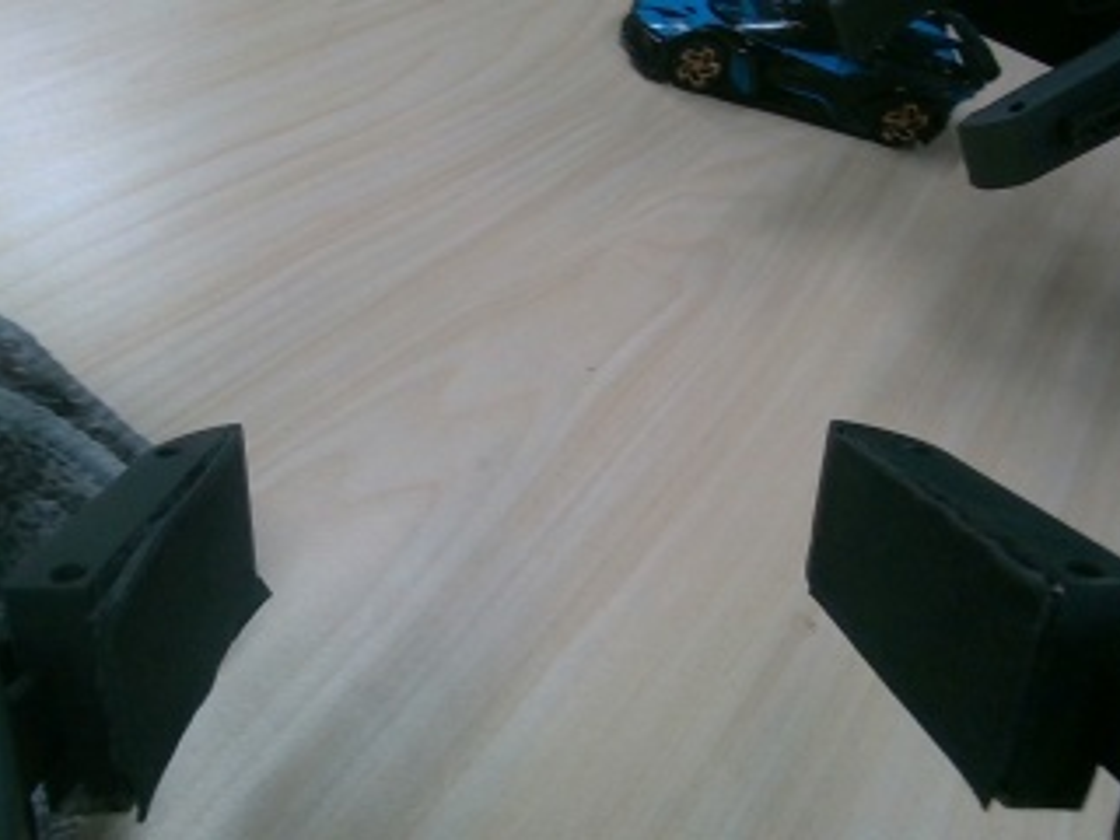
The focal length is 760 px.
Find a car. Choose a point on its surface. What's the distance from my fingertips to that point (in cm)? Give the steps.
Where the fingertips would meet: pixel (523, 470), depth ≈ 11.4 cm
Car: pixel (918, 64), depth ≈ 29.9 cm
Forward = object depth − fingertip depth = 29.9 − 11.4 = 18.5 cm
Right of the fingertips ≈ 17.3 cm
Down from the fingertips ≈ -14.9 cm
Distance = √(forward² + right² + down²) = √(18.5² + 17.3² + (-14.9)²) = 29.4 cm
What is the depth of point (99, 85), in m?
0.257
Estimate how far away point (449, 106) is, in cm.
28.5
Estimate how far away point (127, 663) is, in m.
0.068
